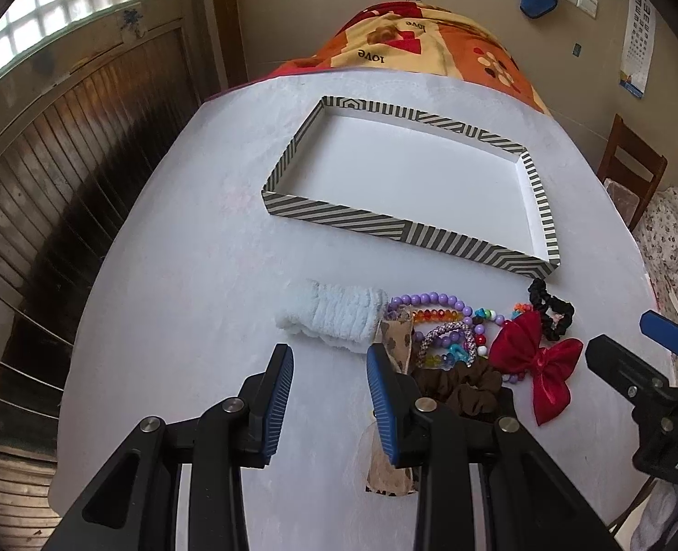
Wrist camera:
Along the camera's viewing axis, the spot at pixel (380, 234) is 28.0 cm out.
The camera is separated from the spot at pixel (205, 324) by 22.9 cm.
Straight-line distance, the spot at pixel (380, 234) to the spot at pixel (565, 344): 21.5 cm.
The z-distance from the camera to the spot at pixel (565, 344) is 18.9 cm.
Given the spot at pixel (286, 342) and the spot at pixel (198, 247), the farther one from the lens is the spot at pixel (198, 247).
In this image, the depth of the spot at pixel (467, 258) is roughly 27.4 cm.
